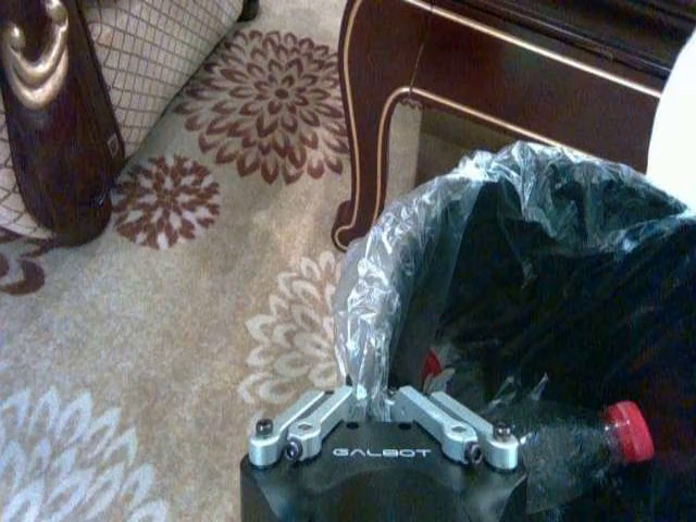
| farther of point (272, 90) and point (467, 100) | point (272, 90) |
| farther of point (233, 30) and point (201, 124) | point (233, 30) |
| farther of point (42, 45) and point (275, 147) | point (275, 147) |
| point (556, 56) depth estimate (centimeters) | 47.8 |
